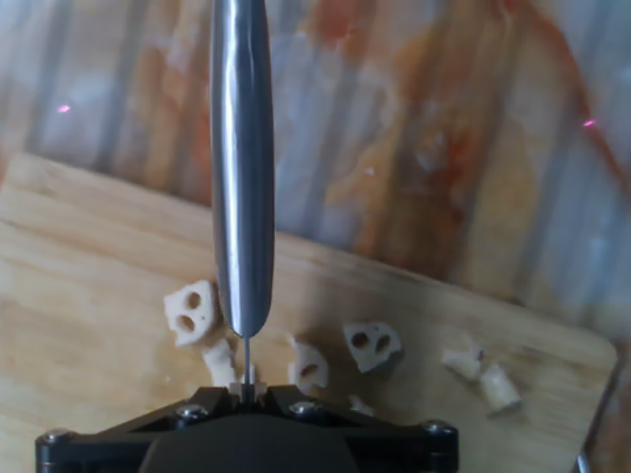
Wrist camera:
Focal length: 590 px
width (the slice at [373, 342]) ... 1.0 inches
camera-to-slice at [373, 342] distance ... 12.2 inches
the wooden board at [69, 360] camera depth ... 12.6 inches
